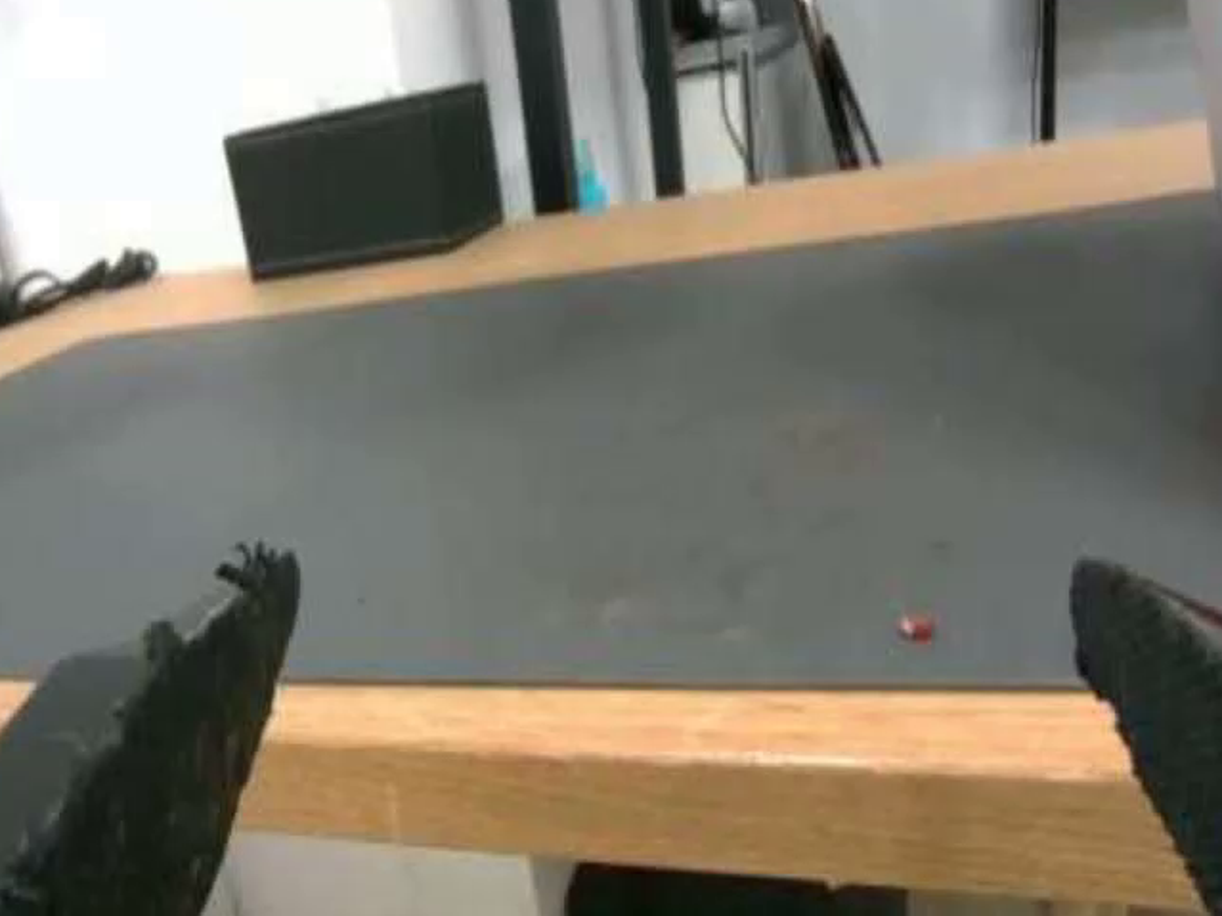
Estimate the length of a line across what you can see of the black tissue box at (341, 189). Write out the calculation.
Real size ≈ 23.3 cm
Endpoints: (238, 210), (495, 159)
Size in pixels = sqrt((495 - 238)^2 + (210 - 159)^2) = 262 px
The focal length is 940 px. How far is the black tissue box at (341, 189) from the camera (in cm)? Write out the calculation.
Distance from the camera = focal length * real size / size in pixels = 940 * 23.3 / 262 = 83.6 cm
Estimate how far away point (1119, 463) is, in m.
0.297
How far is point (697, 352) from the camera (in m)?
0.443
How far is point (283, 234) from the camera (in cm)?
83.8
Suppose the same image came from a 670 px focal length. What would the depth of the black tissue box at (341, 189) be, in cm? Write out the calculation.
Distance from the camera = focal length * real size / size in pixels = 670 * 23.3 / 262 = 59.6 cm
